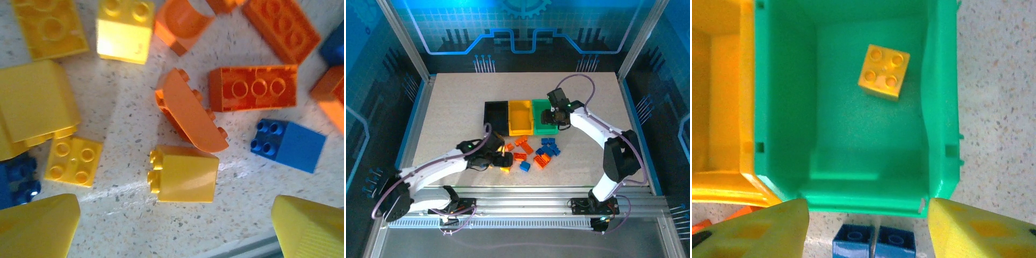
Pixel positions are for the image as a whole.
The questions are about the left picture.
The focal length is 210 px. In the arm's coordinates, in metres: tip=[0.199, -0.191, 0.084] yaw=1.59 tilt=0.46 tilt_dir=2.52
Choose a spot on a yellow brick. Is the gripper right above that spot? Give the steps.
Yellow brick: pixel (185, 173)
Spot straight below the gripper: (155, 174)
Error right in the image ≈ 0.019 m
Error up in the image ≈ 0.001 m
Image right, in the arm's axes = (cos(yaw), sin(yaw)) = (cos(1.59), sin(1.59)) = (-0.019, 1.000)
Image up, in the arm's axes = (-sin(yaw), cos(yaw)) = (-1.000, -0.019)
Move = error right × image right + error up × image up = 0.019 × (-0.019, 1.000) + 0.001 × (-1.000, -0.019) = (-0.001, 0.019) m
New position = tip + move = (0.199, -0.191) + (-0.001, 0.019) = (0.198, -0.172) m
Distance to move = √((-0.001)² + 0.019²) = 0.019 m
Lined up (within 0.02 m)? 0.019 < 0.02, so yes
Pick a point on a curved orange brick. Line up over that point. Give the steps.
Curved orange brick: pixel (188, 110)
Spot straight below the gripper: (155, 174)
Error right in the image ≈ 0.020 m
Error up in the image ≈ 0.042 m
Image right, in the arm's axes = (cos(yaw), sin(yaw)) = (cos(1.59), sin(1.59)) = (-0.019, 1.000)
Image up, in the arm's axes = (-sin(yaw), cos(yaw)) = (-1.000, -0.019)
Move = error right × image right + error up × image up = 0.020 × (-0.019, 1.000) + 0.042 × (-1.000, -0.019) = (-0.042, 0.019) m
New position = tip + move = (0.199, -0.191) + (-0.042, 0.019) = (0.157, -0.172) m
Distance to move = √((-0.042)² + 0.019²) = 0.046 m
Lined up before the move (within 0.02 m)? 0.046 ≥ 0.02, so no
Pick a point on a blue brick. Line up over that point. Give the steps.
Blue brick: pixel (288, 145)
Spot straight below the gripper: (155, 174)
Error right in the image ≈ 0.097 m
Error up in the image ≈ 0.015 m
Image right, in the arm's axes = (cos(yaw), sin(yaw)) = (cos(1.59), sin(1.59)) = (-0.019, 1.000)
Image up, in the arm's axes = (-sin(yaw), cos(yaw)) = (-1.000, -0.019)
Move = error right × image right + error up × image up = 0.097 × (-0.019, 1.000) + 0.015 × (-1.000, -0.019) = (-0.017, 0.097) m
New position = tip + move = (0.199, -0.191) + (-0.017, 0.097) = (0.182, -0.094) m
Distance to move = √((-0.017)² + 0.097²) = 0.098 m
Lined up before the move (within 0.02 m)? 0.098 ≥ 0.02, so no
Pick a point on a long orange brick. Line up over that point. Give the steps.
Long orange brick: pixel (252, 87)
Spot straight below the gripper: (155, 174)
Error right in the image ≈ 0.073 m
Error up in the image ≈ 0.058 m
Image right, in the arm's axes = (cos(yaw), sin(yaw)) = (cos(1.59), sin(1.59)) = (-0.019, 1.000)
Image up, in the arm's axes = (-sin(yaw), cos(yaw)) = (-1.000, -0.019)
Move = error right × image right + error up × image up = 0.073 × (-0.019, 1.000) + 0.058 × (-1.000, -0.019) = (-0.059, 0.072) m
New position = tip + move = (0.199, -0.191) + (-0.059, 0.072) = (0.140, -0.119) m
Distance to move = √((-0.059)² + 0.072²) = 0.093 m
Lined up before the move (within 0.02 m)? 0.093 ≥ 0.02, so no
